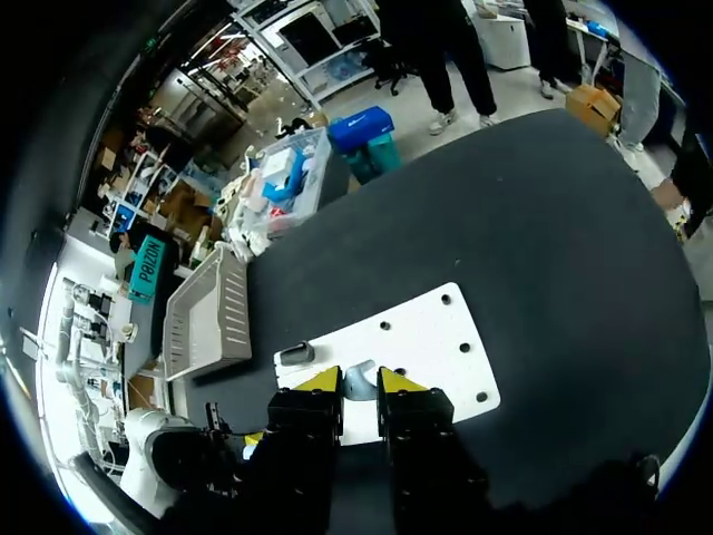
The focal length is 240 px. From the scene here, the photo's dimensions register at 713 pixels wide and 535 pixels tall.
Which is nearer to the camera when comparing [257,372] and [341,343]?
[341,343]

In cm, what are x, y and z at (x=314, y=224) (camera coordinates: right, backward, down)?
(-8.7, -42.3, -10.3)

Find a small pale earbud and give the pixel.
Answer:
[358,381]

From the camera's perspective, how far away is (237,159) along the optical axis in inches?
117.12

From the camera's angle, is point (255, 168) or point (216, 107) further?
point (216, 107)

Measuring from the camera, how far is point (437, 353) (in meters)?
0.249

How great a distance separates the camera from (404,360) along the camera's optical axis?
0.263m

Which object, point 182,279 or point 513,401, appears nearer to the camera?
point 513,401

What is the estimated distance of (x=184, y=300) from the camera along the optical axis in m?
0.538

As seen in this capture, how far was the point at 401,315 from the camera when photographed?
0.930 feet

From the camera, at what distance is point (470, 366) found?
0.227 metres

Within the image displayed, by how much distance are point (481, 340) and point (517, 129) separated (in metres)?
0.375

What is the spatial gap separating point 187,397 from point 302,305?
1.664 ft

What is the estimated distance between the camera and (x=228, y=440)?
17.1 cm

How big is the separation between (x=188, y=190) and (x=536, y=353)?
3363 mm

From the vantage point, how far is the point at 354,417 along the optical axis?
265 millimetres

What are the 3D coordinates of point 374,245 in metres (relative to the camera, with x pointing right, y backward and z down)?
(0.020, -0.346, -0.051)

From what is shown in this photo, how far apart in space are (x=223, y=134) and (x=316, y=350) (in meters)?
5.397
